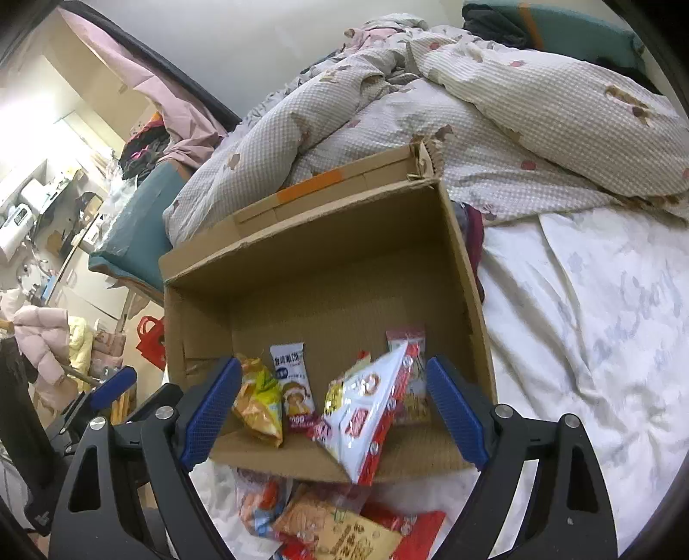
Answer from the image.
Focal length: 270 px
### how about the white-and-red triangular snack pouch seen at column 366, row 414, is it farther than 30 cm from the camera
no

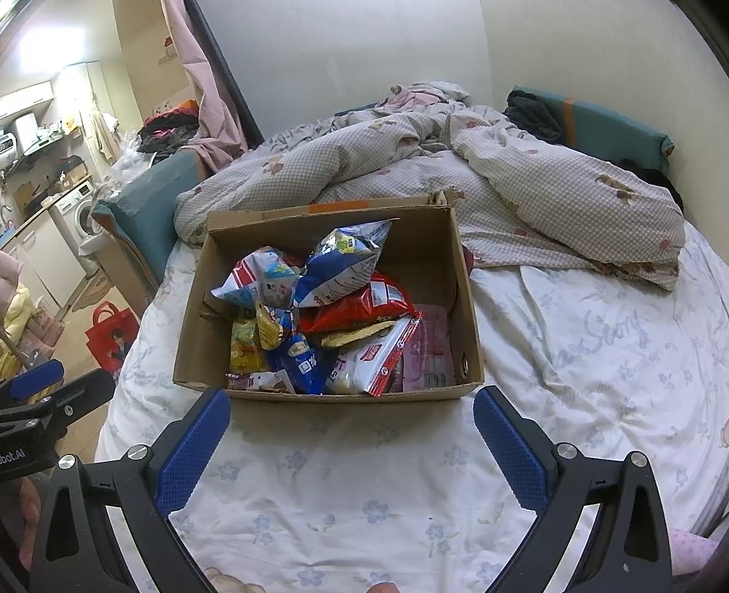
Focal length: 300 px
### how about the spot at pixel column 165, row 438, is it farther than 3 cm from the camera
yes

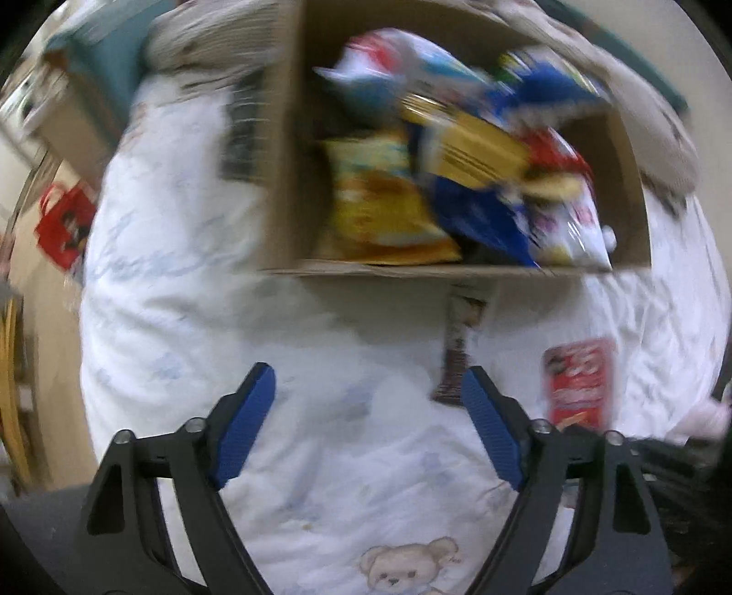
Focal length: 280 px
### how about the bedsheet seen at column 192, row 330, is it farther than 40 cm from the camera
no

